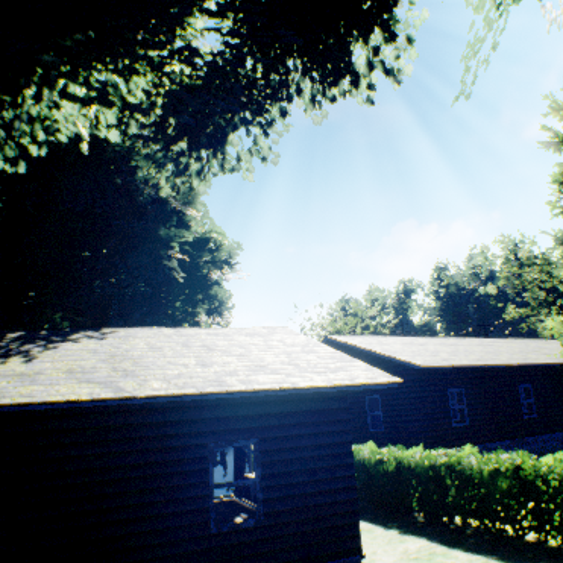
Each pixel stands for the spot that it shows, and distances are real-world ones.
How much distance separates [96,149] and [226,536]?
17.6m

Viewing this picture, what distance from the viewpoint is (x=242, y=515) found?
15.2m

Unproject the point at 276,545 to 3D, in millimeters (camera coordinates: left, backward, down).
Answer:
(76, -9361, 5141)

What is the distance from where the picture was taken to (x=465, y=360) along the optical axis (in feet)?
69.0

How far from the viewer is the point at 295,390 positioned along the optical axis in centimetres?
904

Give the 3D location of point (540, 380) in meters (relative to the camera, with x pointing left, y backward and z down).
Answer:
(-13.35, -24.34, 5.10)

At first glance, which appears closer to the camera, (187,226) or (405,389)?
(405,389)

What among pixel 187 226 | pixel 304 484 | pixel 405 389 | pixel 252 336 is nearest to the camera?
pixel 304 484

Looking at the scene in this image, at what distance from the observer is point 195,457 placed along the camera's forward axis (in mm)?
9312

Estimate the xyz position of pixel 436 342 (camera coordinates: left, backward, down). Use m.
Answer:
(-8.56, -26.39, 3.38)

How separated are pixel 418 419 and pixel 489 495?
8.86 metres

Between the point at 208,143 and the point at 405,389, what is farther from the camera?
the point at 405,389

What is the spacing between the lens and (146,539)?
28.5ft

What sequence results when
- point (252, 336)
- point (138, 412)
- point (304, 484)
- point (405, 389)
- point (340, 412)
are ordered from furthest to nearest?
point (405, 389)
point (252, 336)
point (340, 412)
point (304, 484)
point (138, 412)

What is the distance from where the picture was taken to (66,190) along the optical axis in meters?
19.9

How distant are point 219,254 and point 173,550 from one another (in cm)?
2384

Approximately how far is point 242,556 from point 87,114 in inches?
394

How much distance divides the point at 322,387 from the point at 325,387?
2.5 inches

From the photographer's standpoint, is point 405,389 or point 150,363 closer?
point 150,363

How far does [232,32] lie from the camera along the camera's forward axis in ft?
17.1

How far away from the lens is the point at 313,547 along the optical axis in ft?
31.4

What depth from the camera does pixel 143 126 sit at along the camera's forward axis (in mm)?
8759

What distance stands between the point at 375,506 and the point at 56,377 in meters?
10.1
